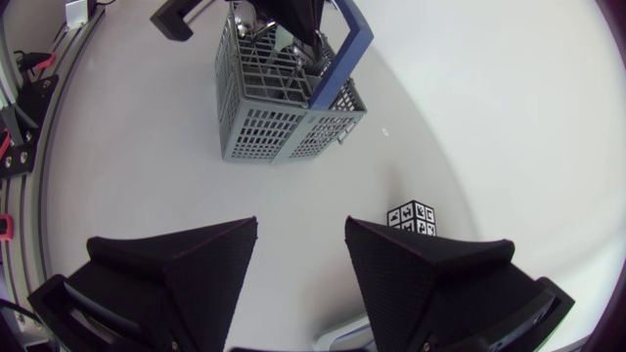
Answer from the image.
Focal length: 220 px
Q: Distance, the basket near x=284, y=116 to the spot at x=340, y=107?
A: approx 10.1 cm
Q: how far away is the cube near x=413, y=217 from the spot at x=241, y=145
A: That's roughly 26.2 cm.
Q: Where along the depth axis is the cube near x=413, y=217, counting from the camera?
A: The cube near x=413, y=217 sits about 30.0 cm away.
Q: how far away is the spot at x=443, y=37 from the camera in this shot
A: Roughly 52.2 cm from the viewpoint.
